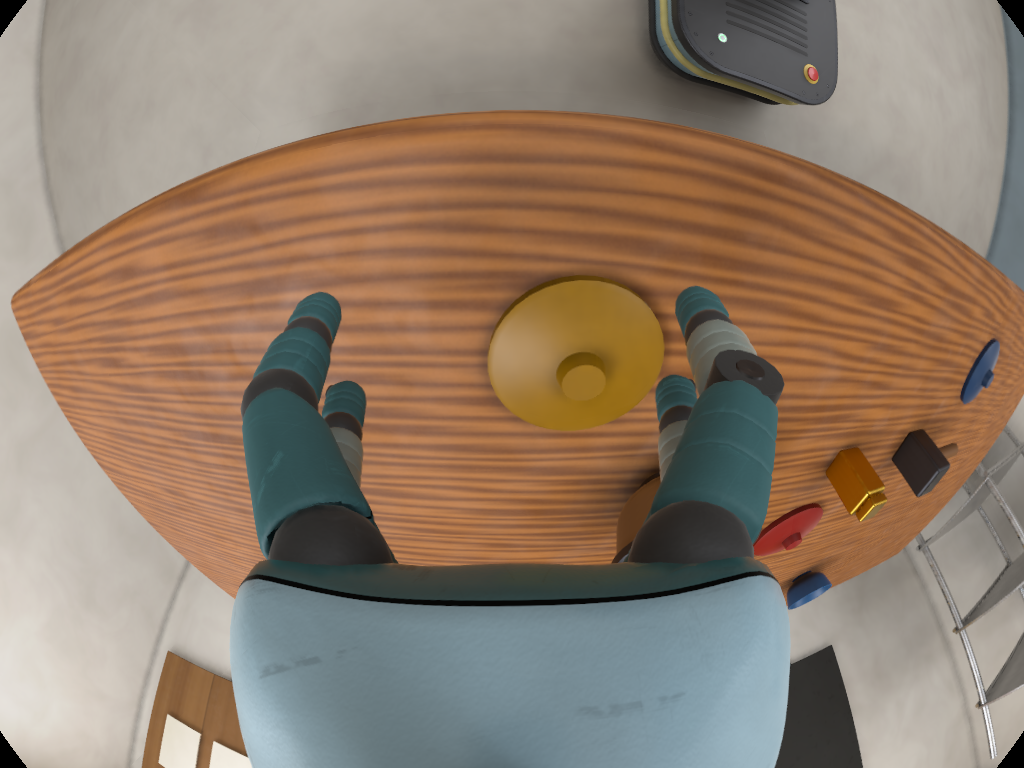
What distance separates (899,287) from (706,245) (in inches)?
7.52

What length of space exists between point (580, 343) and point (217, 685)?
2.25 meters

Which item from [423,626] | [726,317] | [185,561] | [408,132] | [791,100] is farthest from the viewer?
[185,561]

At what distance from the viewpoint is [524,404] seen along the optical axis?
20.6 cm

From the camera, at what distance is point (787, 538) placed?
0.34 meters

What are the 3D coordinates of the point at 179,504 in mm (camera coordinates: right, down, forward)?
(-412, 149, 314)

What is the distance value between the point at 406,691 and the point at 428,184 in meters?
0.17

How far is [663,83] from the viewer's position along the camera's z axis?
0.66 metres

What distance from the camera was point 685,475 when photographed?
0.170 feet

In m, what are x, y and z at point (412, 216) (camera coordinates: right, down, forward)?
(-0.045, -0.075, 0.152)

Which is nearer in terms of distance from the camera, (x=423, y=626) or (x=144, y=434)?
(x=423, y=626)

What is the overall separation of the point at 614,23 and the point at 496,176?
0.92 meters

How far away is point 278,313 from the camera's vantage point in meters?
0.18

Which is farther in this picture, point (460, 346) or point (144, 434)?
point (144, 434)

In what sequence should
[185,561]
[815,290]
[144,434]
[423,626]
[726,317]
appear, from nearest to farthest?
[423,626] → [726,317] → [815,290] → [144,434] → [185,561]

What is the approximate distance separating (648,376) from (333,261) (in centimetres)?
17.6

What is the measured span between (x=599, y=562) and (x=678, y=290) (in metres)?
0.29

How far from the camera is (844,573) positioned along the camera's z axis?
1.943 ft

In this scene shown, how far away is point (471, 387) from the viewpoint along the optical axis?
211 millimetres

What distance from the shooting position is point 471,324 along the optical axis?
18.7 centimetres

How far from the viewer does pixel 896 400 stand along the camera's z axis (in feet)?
0.76

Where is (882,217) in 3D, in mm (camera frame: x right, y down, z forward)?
(236, -106, 135)

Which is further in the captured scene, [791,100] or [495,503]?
[791,100]
